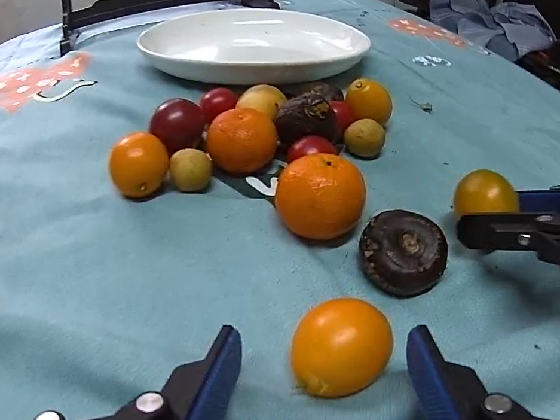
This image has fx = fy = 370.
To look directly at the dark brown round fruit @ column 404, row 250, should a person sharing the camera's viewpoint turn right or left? Right
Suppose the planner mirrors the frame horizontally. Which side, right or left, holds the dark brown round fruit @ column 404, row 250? Left
